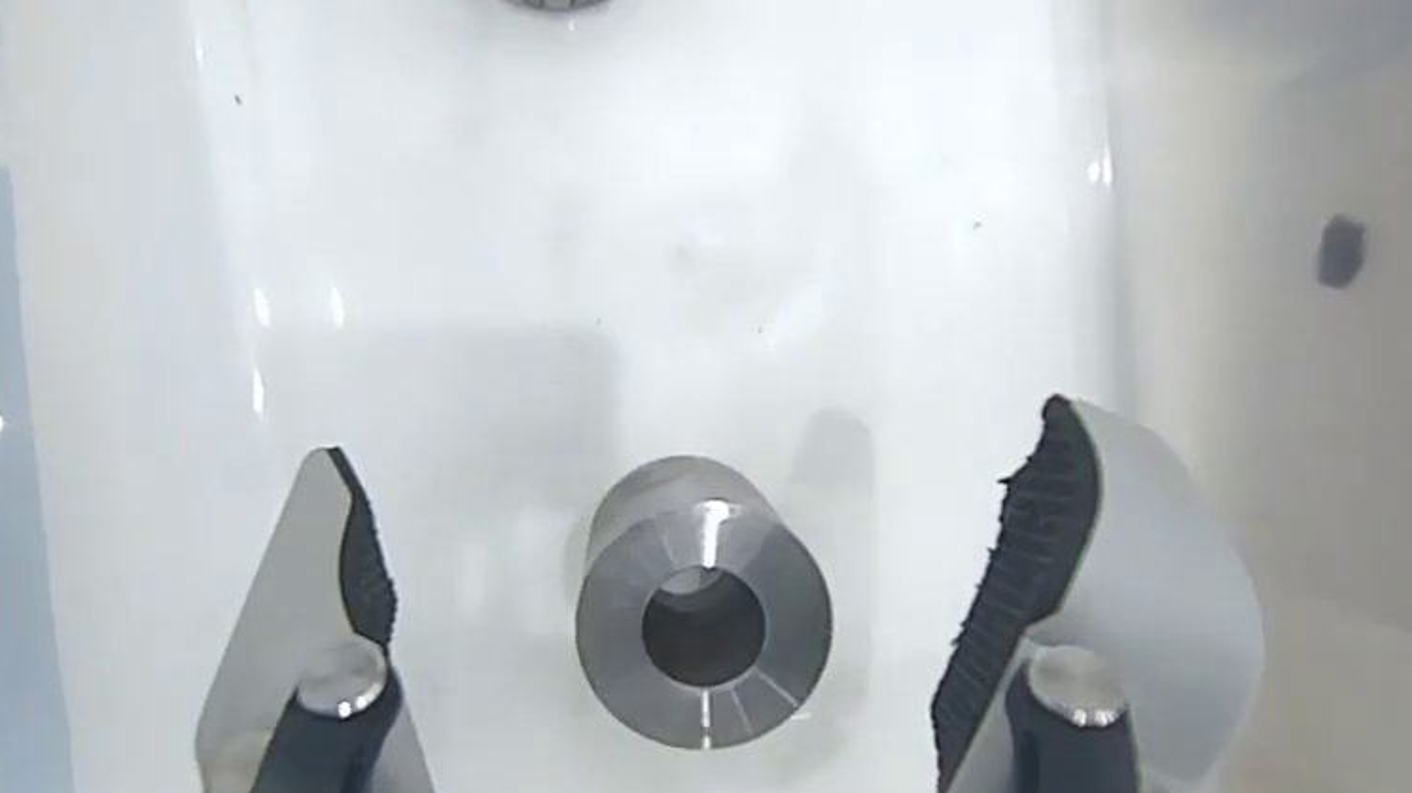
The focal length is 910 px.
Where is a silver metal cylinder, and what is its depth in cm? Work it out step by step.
Location: (705, 619)
Edge pixels: (594, 690), (790, 529)
Apparent size = sqrt((790 - 594)^2 + (690 - 529)^2) = 254 px
Actual size: about 3.7 cm
Distance from the camera = focal length * actual size / apparent size = 910 * 3.7 / 254 = 13.3 cm
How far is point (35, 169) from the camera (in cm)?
16.6
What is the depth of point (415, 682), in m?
0.18
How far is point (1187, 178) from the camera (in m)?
0.16
